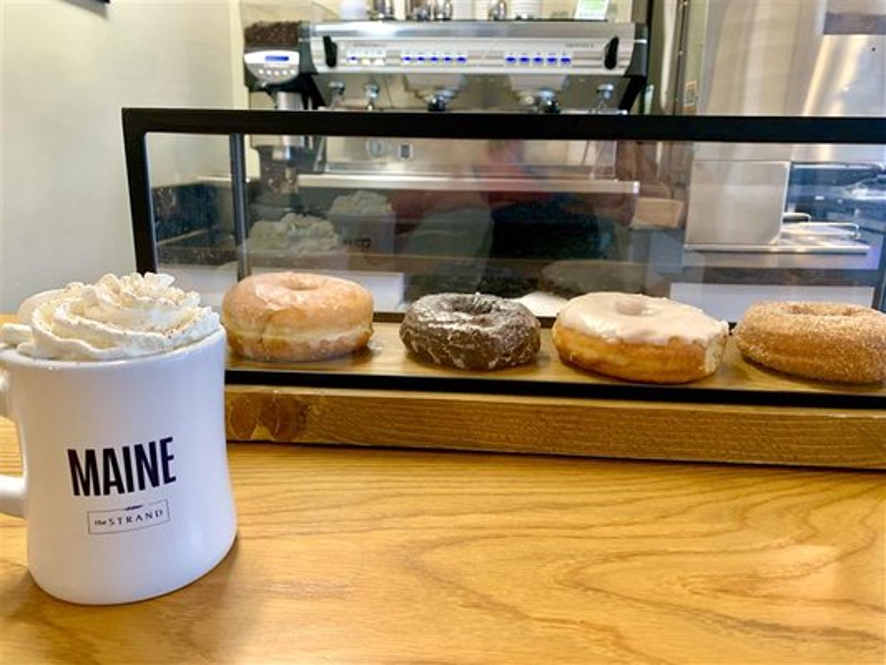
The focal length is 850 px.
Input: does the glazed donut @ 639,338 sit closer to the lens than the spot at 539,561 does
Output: No
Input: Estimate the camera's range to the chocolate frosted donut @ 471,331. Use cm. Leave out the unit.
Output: 48
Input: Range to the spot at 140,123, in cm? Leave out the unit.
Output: 49
